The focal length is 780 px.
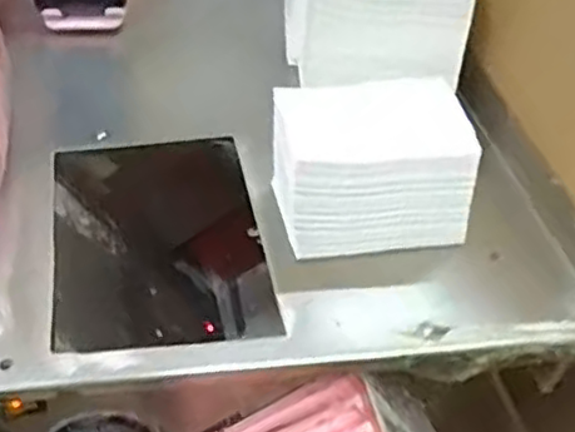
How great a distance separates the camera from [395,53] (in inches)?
21.18

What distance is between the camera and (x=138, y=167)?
0.545m

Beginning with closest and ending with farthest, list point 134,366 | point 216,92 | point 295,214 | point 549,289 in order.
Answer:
point 134,366, point 295,214, point 549,289, point 216,92

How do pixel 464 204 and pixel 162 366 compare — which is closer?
pixel 162 366

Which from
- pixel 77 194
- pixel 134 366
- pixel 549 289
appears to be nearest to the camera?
pixel 134 366

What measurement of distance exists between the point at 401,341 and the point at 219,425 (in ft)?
0.409

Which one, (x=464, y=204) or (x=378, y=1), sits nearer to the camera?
(x=464, y=204)

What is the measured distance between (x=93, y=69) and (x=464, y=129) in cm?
30.9

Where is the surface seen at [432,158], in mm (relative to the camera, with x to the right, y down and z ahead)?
(77, -31, 432)

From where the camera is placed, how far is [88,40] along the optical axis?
616 mm

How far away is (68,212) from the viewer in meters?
0.524

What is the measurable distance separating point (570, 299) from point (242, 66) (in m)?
0.335

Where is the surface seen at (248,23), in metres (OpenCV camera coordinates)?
(-0.034, -0.165, 0.666)

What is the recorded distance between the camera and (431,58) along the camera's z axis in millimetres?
537

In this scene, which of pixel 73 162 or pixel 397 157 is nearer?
pixel 397 157

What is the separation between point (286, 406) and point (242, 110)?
298 millimetres

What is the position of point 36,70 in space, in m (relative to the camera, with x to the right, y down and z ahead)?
(-0.195, -0.114, 0.589)

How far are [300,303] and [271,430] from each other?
77mm

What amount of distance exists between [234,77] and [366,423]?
0.348m

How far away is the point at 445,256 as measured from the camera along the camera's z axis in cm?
47.7

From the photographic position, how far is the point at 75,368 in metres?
0.389

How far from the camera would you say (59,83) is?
0.599 metres

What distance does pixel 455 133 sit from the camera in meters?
0.440
